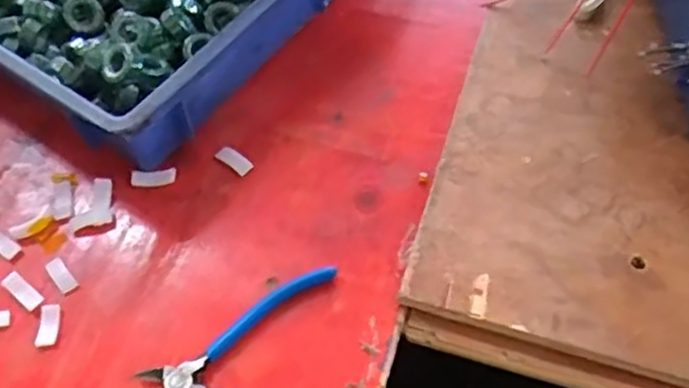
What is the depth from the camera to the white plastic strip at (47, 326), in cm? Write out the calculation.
Opposite edges: (53, 304), (44, 347)
Physical span across the view ≈ 3.1 cm
Span in the image = √((53 − 44)² + (347 − 304)²) = 44 px
Focal length ≈ 680 px
Distance = focal length × physical span / span in the image = 680 × 3.1 / 44 = 47.9 cm
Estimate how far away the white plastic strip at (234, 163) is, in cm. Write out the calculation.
Opposite edges: (219, 149), (249, 171)
Physical span across the view ≈ 3.0 cm
Span in the image = √((249 − 219)² + (171 − 149)²) = 37 px
Distance = focal length × physical span / span in the image = 680 × 3.0 / 37 = 55.1 cm
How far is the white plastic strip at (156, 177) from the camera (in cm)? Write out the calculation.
Opposite edges: (130, 179), (176, 176)
Physical span across the view ≈ 3.6 cm
Span in the image = √((176 − 130)² + (179 − 176)²) = 46 px
Distance = focal length × physical span / span in the image = 680 × 3.6 / 46 = 53.2 cm
